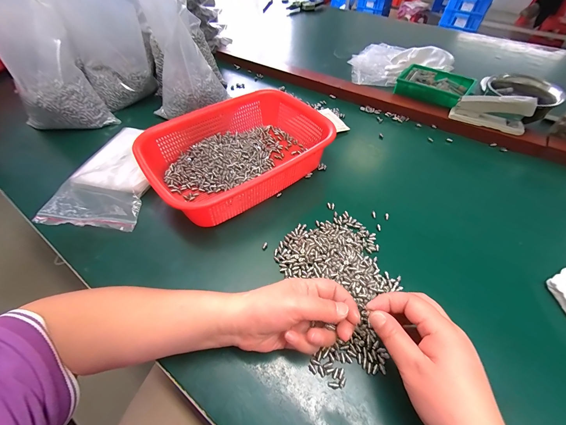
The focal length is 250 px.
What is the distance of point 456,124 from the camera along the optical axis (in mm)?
502

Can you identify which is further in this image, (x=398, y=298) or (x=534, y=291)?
(x=534, y=291)

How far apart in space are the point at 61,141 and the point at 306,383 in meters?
0.68

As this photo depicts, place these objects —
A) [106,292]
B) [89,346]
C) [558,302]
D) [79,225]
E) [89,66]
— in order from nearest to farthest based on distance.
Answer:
[89,346], [106,292], [558,302], [79,225], [89,66]

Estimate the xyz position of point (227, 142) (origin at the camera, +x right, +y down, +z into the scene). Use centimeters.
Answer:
(-10.5, -13.1, 47.2)

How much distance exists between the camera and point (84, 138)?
1.772ft

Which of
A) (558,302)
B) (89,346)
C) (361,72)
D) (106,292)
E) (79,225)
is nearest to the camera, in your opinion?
(89,346)

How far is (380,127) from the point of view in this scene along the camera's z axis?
535 millimetres

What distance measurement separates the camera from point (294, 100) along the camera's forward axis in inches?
18.31

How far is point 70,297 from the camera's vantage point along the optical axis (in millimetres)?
261

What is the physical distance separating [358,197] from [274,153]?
0.17 metres

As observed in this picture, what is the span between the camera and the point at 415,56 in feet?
2.16

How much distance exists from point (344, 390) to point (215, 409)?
127 mm

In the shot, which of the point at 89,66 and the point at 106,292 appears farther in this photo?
the point at 89,66

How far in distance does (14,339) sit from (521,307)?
1.765 ft

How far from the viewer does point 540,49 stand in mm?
752

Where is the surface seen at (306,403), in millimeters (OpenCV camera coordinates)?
(23, 185, 243)

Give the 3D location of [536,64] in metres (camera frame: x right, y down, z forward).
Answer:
(0.691, -0.403, 0.684)

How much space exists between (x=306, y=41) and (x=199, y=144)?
870 millimetres

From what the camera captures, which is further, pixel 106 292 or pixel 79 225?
pixel 79 225

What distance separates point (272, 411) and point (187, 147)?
40.8 centimetres

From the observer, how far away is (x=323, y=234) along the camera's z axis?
357 mm

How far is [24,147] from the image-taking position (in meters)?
0.59
